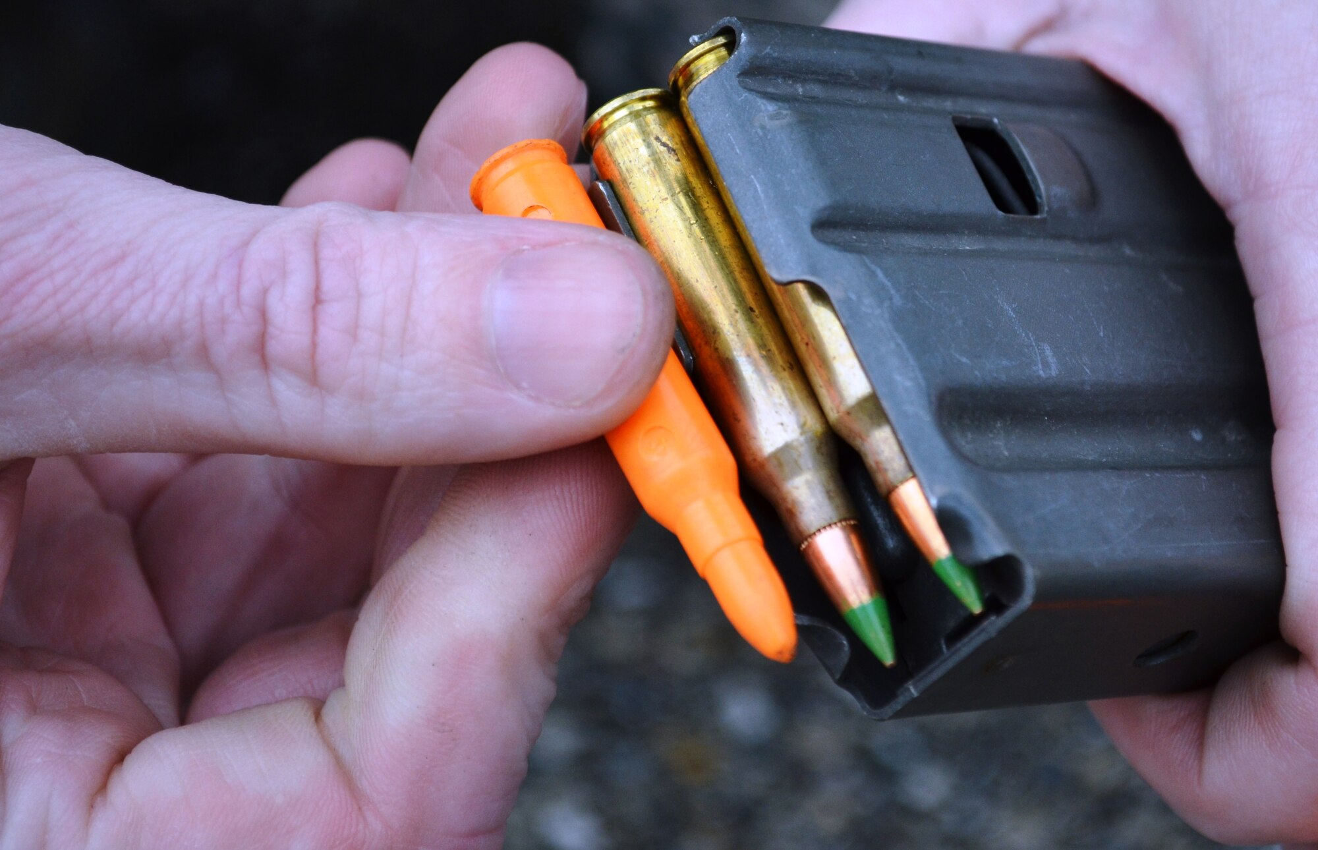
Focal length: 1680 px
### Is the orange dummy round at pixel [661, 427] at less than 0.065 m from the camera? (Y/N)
N

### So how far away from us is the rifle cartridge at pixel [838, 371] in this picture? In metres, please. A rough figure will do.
0.15

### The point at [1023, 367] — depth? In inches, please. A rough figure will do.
6

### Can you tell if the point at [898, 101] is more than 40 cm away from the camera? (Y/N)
N

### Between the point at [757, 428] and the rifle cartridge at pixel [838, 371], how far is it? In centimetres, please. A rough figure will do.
1

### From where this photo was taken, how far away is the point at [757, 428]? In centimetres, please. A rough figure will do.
16

